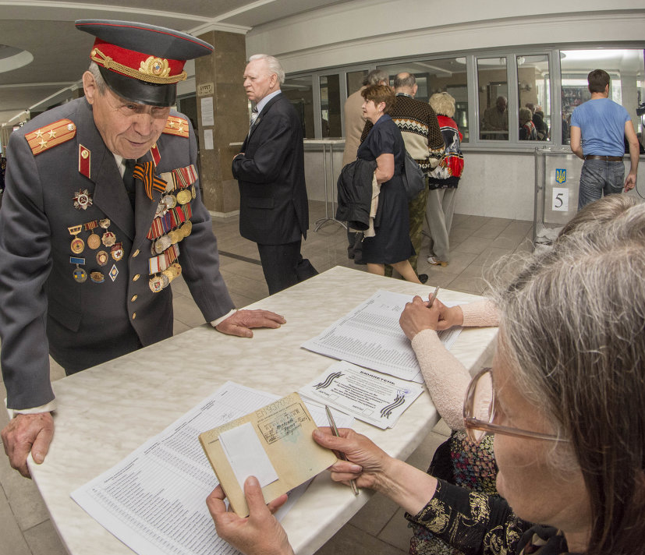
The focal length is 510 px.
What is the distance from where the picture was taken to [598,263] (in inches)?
21.7

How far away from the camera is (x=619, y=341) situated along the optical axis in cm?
51

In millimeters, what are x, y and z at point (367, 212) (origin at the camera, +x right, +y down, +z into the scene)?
(302, -437, 3385)

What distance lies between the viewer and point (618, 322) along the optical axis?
1.67 ft

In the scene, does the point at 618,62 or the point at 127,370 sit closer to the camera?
the point at 127,370

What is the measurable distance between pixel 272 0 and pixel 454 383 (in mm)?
6723

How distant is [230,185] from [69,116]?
693 centimetres

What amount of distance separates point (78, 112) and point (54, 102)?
2023 cm

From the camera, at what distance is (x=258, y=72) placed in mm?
3175

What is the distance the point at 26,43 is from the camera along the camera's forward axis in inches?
335

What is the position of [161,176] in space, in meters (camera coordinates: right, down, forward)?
(-0.48, -0.30, 1.47)

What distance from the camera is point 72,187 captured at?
1.32 meters

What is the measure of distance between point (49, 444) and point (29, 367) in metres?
0.19

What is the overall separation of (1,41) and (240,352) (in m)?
9.45

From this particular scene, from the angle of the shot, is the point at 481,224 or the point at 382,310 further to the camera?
the point at 481,224

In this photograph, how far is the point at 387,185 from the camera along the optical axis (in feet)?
11.4

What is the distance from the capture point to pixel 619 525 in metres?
0.56

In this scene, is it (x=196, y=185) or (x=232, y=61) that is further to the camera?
(x=232, y=61)

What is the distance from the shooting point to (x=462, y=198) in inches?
285

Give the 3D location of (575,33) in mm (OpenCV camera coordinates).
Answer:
(2873, -2783, 5756)

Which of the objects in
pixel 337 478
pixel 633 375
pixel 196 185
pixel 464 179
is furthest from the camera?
pixel 464 179

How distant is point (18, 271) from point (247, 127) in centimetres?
726

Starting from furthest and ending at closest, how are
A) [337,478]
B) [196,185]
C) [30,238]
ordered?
[196,185]
[30,238]
[337,478]
